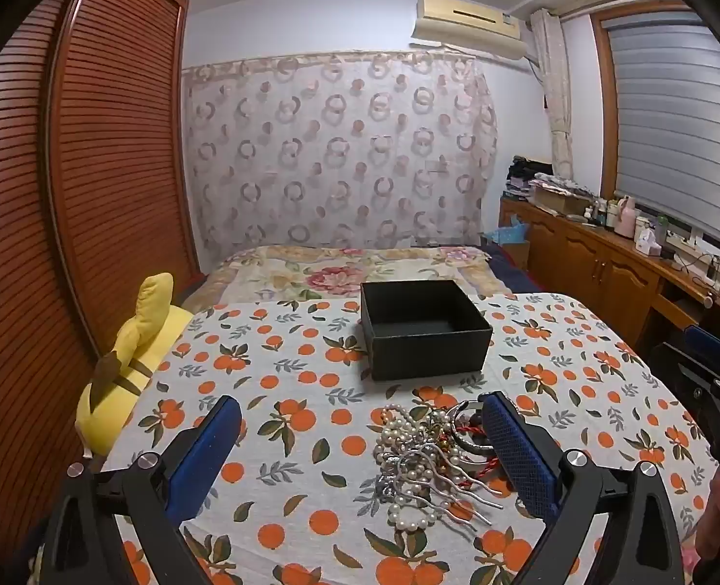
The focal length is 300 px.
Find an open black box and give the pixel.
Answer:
[424, 327]

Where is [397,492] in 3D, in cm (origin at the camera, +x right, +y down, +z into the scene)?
(2.8, 14.9, 18.7)

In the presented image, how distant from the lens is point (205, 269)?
221.1 cm

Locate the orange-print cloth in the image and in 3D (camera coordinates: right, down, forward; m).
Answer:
(290, 381), at (-0.075, 0.094, 0.305)

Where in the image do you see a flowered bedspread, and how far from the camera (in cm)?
(353,269), 134.4 cm

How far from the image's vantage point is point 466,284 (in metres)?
1.18

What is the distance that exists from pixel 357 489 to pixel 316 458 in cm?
4.5

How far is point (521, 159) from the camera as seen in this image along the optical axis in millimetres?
1901

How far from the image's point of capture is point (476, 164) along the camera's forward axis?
201.5 centimetres

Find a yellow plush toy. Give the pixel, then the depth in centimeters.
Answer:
(130, 366), 42.7 centimeters

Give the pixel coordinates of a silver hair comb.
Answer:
(448, 483)

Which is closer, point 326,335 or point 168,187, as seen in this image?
point 326,335

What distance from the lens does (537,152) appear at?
196.6 centimetres

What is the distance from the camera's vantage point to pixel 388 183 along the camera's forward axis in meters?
2.09

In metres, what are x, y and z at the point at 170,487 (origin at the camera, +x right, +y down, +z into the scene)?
(-0.048, 0.048, 0.052)

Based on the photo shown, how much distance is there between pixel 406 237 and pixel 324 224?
2.070ft

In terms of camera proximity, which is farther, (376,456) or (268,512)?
(376,456)

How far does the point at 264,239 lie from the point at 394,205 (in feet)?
3.30

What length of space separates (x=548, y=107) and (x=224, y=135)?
7.979 feet

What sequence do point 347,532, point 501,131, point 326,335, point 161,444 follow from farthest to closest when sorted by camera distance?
point 501,131 > point 326,335 > point 161,444 > point 347,532

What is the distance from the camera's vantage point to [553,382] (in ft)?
0.93

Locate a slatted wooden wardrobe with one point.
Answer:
(71,201)

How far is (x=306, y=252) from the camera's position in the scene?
148.3 cm
